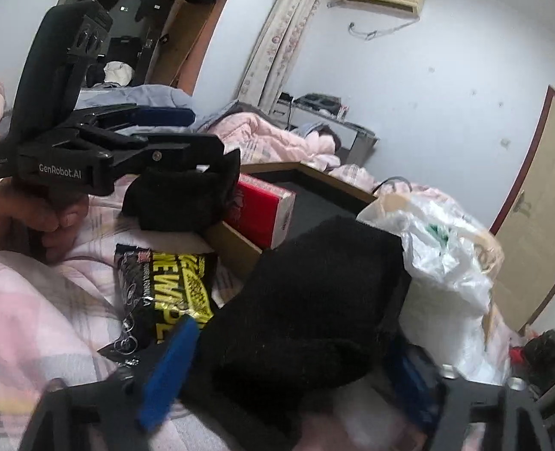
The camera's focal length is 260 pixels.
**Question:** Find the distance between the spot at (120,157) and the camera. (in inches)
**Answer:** Roughly 4 in from the viewpoint.

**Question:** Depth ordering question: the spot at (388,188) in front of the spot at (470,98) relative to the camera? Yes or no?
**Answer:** yes

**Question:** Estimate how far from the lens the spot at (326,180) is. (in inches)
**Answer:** 15 in from the camera.

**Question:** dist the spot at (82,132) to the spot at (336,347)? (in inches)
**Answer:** Somewhere around 6 in.

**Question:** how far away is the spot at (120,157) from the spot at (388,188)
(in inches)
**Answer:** Around 25 in.

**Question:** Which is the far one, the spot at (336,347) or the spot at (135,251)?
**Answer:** I think the spot at (135,251).

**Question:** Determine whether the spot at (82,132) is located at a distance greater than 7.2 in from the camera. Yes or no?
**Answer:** no

